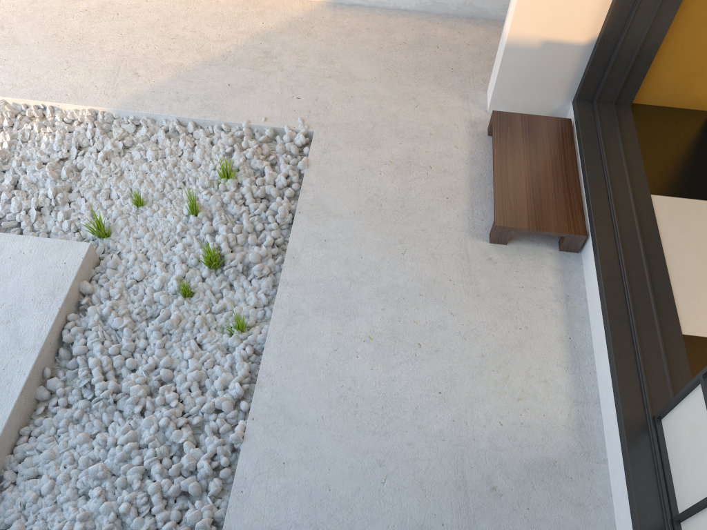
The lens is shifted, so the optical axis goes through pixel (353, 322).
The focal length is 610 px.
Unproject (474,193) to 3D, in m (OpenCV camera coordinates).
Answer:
(0.51, -0.54, 2.56)

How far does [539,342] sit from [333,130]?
1340mm

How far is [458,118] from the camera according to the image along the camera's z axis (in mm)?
2830

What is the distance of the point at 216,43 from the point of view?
10.1 ft

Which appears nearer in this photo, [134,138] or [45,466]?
[45,466]

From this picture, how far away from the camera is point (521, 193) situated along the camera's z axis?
95.4 inches

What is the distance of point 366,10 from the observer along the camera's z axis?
10.9 ft

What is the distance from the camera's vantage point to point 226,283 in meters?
2.27

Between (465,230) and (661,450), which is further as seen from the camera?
(465,230)

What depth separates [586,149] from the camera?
253 cm

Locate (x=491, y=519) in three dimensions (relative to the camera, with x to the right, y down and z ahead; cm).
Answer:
(41, 58, 180)

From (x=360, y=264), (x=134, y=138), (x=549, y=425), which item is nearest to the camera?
(x=549, y=425)

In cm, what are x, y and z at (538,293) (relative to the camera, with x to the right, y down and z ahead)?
(69, -11, 228)

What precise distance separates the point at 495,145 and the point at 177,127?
4.60 feet

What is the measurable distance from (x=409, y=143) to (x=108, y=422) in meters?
1.70

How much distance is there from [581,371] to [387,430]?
0.71m

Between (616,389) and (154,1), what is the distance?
3.03 metres

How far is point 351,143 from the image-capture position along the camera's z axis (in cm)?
270

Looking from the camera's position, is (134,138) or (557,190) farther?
(134,138)

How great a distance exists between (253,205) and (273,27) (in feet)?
4.28

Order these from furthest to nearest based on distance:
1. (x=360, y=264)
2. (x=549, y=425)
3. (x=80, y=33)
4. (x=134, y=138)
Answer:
(x=80, y=33), (x=134, y=138), (x=360, y=264), (x=549, y=425)

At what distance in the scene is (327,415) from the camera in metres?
1.96

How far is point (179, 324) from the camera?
7.02 feet
